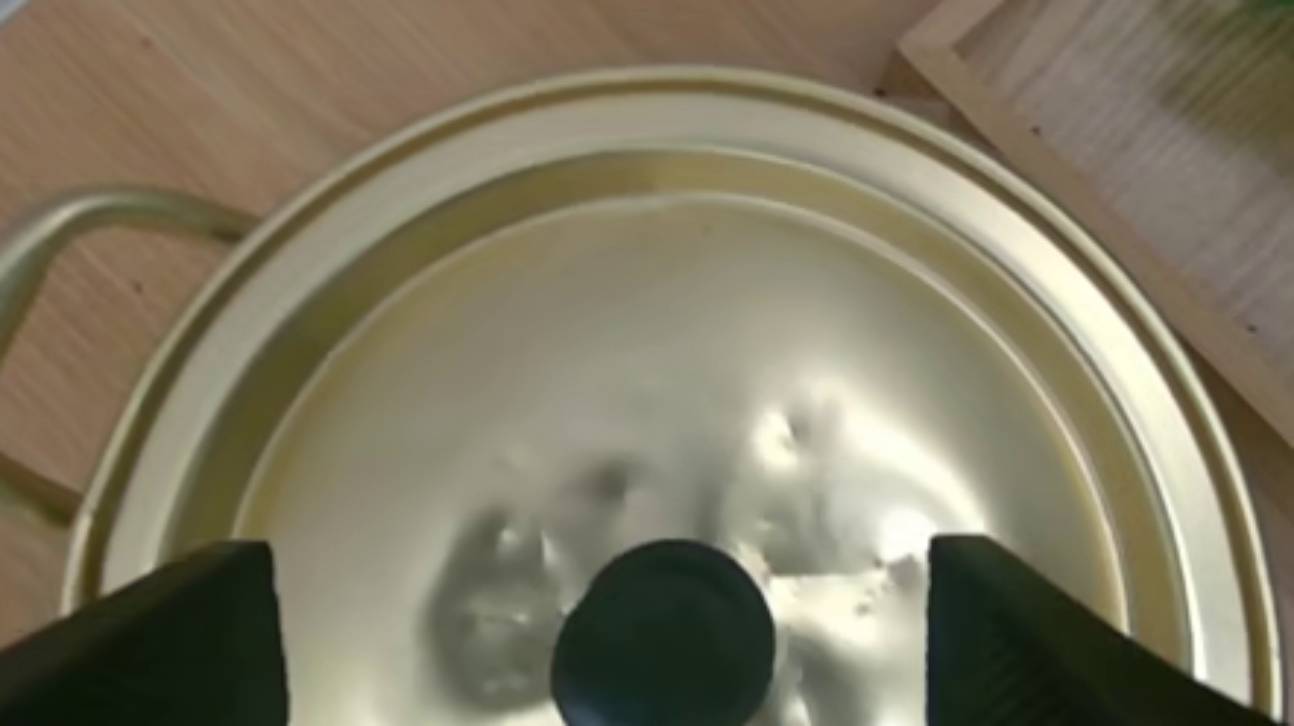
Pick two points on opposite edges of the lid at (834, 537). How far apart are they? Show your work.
True size ≈ 16.7 cm
Opposite edges: (71, 537), (1257, 537)
Size in the image = 1257 − 71 = 1186 px
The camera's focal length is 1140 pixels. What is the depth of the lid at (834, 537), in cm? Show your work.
Depth = focal length × true size / size in the image = 1140 × 16.7 / 1186 = 16.1 cm
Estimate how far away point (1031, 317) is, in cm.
16.9
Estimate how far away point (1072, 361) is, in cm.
16.8
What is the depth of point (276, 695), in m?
0.118
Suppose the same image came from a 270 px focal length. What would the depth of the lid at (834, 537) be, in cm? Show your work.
Depth = focal length × true size / size in the image = 270 × 16.7 / 1186 = 3.8 cm
